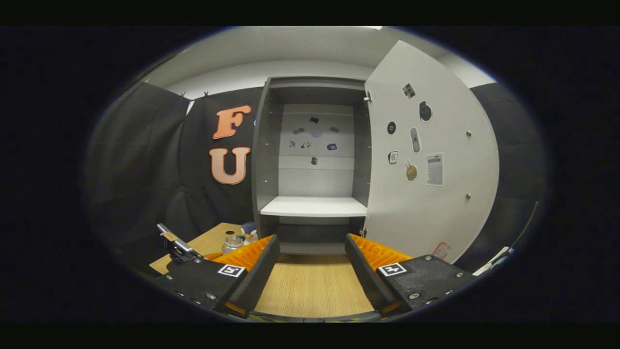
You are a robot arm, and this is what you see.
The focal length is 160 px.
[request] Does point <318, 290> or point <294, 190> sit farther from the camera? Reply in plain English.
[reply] Point <294, 190> is further away.
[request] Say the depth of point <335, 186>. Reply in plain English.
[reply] It's roughly 863 millimetres from the lens.
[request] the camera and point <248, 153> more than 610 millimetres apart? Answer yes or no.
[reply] yes
